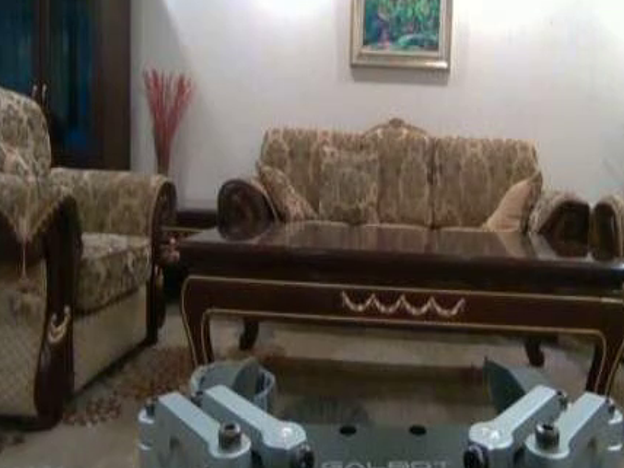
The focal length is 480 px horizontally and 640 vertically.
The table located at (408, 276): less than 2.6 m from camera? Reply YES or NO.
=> YES
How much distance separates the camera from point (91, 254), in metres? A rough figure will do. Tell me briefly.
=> About 1.9 m from the camera.
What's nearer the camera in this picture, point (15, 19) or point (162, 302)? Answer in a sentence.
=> Point (162, 302) is closer to the camera.
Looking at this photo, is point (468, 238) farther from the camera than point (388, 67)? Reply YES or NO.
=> NO
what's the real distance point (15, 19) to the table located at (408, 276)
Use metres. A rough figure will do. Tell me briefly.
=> About 3.4 m.
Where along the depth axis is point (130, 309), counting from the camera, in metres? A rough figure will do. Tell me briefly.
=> Maybe 2.2 m.
